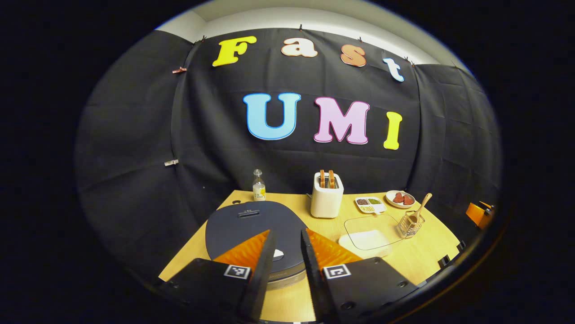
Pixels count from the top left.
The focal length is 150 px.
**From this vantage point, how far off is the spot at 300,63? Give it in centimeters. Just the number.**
68.0

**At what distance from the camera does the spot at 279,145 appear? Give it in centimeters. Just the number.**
81.4

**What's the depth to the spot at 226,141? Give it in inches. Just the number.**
31.2

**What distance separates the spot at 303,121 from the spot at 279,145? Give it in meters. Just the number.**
0.213

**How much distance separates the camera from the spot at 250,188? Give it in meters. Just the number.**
0.862

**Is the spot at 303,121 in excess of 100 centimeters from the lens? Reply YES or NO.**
NO

